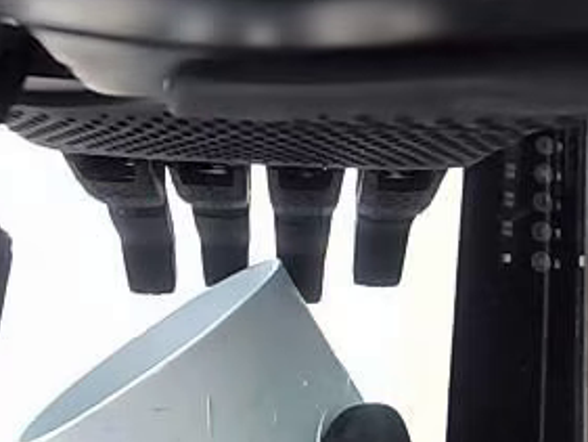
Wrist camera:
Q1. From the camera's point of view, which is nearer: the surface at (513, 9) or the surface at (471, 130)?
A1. The surface at (513, 9)

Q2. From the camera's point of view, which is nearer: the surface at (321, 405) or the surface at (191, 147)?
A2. The surface at (191, 147)

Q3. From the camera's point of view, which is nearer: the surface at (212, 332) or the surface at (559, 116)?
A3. The surface at (559, 116)

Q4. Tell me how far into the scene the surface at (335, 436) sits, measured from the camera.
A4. 6 inches

